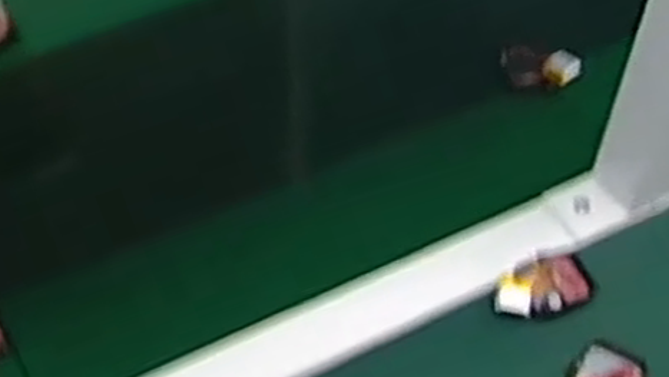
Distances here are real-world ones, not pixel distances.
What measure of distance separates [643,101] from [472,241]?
137 mm

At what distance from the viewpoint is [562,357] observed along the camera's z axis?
1.897ft

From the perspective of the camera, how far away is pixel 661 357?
569mm

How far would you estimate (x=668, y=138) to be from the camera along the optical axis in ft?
1.999

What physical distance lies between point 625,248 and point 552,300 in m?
0.065

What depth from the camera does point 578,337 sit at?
0.587 metres

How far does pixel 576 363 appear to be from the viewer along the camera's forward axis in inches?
22.64

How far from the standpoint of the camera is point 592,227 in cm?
64.3

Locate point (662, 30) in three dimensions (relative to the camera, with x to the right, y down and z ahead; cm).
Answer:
(17.9, -8.6, 57.0)

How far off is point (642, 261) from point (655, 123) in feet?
0.272

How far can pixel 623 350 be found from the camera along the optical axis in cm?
57.8

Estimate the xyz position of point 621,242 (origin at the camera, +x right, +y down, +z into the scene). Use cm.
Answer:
(17.5, 3.4, 62.9)

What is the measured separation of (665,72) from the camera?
1.919ft

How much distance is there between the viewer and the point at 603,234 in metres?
0.639

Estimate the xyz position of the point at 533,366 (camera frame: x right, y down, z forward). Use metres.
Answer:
(0.113, 0.101, 0.578)

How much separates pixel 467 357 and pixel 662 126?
0.177m
